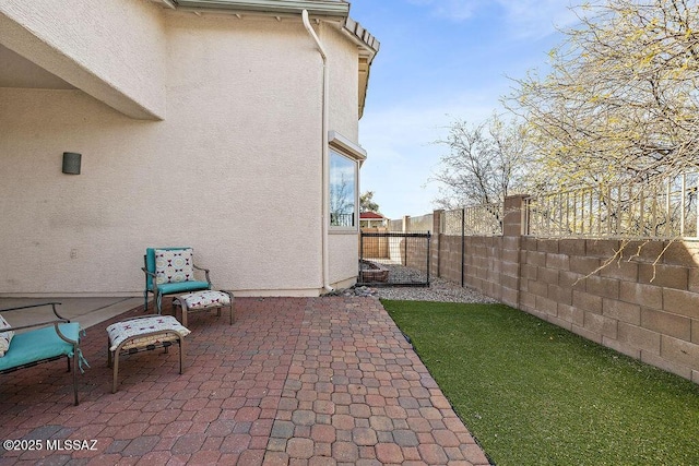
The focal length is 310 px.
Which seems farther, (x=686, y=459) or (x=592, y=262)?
(x=592, y=262)

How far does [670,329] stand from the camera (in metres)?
3.61

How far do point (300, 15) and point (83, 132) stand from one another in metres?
5.45

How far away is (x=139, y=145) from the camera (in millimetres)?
6926

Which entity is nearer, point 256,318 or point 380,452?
point 380,452

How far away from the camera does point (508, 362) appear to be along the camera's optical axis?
3.94 metres

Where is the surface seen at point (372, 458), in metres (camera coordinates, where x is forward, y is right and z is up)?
(2.30, 0.17, -1.67)

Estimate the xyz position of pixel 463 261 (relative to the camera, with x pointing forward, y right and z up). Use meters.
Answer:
(8.84, 3.24, -0.81)

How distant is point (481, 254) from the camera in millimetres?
7930

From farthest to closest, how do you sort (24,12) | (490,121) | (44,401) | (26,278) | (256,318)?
(490,121) > (26,278) > (256,318) > (24,12) > (44,401)

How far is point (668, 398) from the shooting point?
10.2 feet

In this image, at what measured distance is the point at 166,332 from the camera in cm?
355

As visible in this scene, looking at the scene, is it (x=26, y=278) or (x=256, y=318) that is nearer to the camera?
(x=256, y=318)

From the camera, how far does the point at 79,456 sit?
7.50ft

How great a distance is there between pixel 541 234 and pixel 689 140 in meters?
3.11

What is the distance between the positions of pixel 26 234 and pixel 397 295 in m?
8.47

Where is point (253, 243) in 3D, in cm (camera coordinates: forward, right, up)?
(707, -217, -25)

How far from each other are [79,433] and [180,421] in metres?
0.76

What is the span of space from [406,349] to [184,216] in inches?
221

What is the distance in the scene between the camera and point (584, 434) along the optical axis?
2578 mm

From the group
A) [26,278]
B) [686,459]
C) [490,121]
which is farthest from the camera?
[490,121]

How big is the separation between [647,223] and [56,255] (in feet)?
35.0

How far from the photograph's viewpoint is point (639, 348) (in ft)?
13.0
